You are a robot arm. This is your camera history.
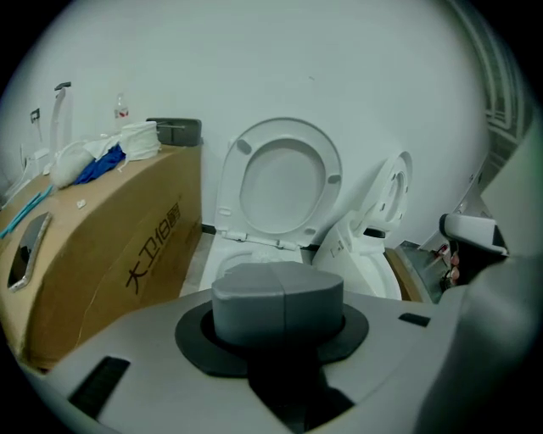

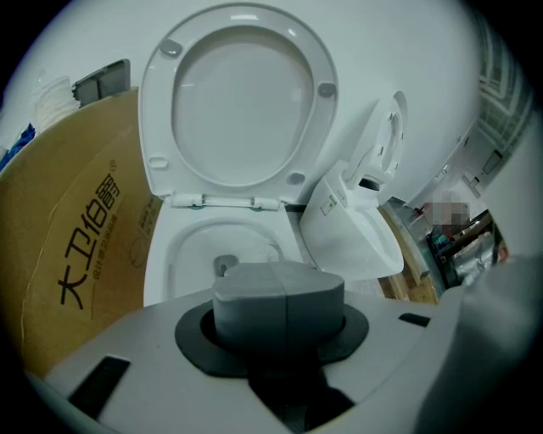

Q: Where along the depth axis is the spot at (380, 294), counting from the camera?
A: Approximately 30.5in
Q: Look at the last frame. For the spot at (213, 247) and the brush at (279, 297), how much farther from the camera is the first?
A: Approximately 12.9in
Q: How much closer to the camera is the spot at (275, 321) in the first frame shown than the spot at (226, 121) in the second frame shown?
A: 5.3in
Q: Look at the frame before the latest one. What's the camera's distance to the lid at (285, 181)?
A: Approximately 14.1in
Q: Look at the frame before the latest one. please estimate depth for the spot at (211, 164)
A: Approximately 22.7in
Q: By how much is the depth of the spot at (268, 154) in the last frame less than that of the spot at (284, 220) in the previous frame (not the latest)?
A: 7.0in
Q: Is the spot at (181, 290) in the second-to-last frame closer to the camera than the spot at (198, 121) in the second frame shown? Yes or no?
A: No
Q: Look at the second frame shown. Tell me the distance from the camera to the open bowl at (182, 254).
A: Approximately 11.3in
